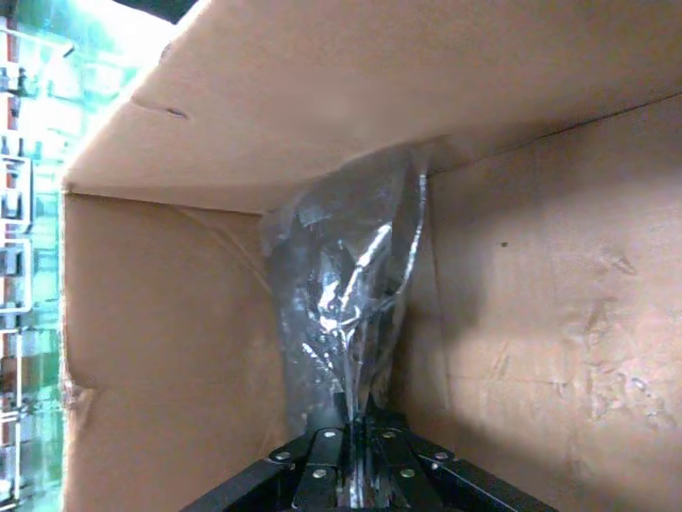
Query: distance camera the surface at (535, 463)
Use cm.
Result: About 19.0 cm.
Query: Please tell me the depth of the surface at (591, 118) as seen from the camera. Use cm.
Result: About 17.9 cm.
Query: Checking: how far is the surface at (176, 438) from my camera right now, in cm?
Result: About 24.1 cm.
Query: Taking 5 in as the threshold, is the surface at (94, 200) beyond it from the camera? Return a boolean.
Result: True
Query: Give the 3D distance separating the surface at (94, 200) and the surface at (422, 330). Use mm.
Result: About 194 mm.
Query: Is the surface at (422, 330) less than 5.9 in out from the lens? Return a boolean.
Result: False
